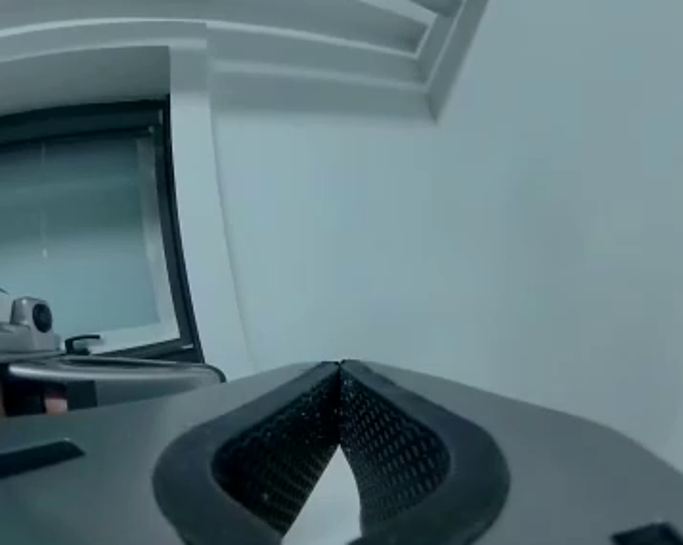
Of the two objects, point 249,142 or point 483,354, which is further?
point 483,354

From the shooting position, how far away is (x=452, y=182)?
112.9 centimetres

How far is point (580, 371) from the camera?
0.819 m

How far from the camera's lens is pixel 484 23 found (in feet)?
2.491

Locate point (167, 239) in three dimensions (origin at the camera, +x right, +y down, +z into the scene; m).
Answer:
(-0.571, -0.093, 0.859)

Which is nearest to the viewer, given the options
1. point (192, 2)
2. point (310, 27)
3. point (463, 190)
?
point (192, 2)

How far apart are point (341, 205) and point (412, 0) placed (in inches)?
33.67

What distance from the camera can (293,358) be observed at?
0.865m

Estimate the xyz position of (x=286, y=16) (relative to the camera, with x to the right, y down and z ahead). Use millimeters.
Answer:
(-201, -909, 780)

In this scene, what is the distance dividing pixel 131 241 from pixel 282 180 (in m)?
0.556

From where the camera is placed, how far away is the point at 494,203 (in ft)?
3.235

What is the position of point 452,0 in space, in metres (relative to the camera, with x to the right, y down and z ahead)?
(0.448, -1.044, 0.791)

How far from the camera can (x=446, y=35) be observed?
2.992 feet

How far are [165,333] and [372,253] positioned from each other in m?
0.765

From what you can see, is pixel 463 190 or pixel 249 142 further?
pixel 463 190

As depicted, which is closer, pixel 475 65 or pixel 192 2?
pixel 192 2

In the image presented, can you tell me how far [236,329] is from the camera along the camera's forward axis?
70.2 centimetres

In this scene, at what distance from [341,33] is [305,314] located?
3.510 feet

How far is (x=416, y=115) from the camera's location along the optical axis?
1098mm

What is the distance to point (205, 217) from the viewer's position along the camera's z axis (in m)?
0.663

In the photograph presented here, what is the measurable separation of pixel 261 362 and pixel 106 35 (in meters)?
1.040

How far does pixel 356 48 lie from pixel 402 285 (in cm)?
96.4

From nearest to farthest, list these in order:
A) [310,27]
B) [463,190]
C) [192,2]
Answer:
[192,2] → [310,27] → [463,190]
